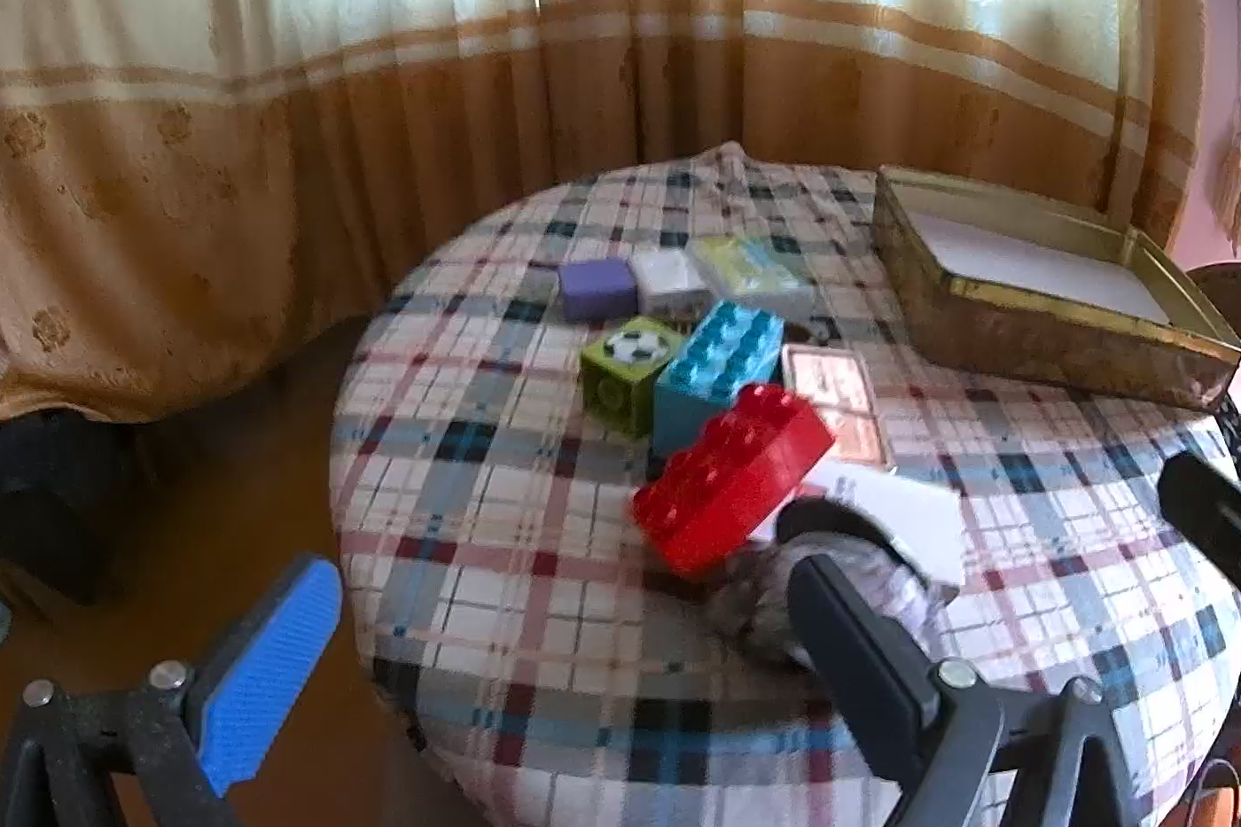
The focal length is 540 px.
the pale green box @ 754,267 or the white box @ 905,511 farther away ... pale green box
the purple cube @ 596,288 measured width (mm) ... 43
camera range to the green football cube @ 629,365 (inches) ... 8
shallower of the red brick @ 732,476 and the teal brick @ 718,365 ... red brick
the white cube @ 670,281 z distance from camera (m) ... 0.28
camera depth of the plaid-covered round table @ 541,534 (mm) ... 178
